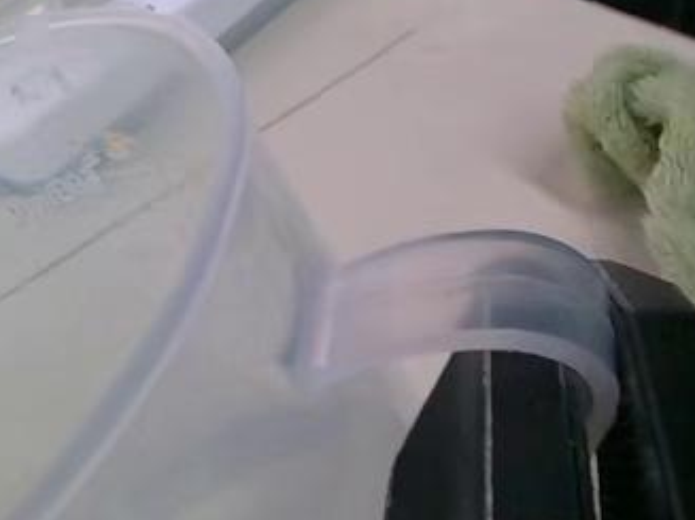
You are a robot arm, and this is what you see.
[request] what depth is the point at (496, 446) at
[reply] Approximately 0.064 metres
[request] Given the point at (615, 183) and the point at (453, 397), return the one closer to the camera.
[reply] The point at (453, 397)
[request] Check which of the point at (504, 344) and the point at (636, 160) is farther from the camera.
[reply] The point at (636, 160)
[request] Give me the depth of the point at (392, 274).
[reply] Approximately 0.085 metres
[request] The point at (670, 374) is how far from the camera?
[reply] Approximately 0.068 metres
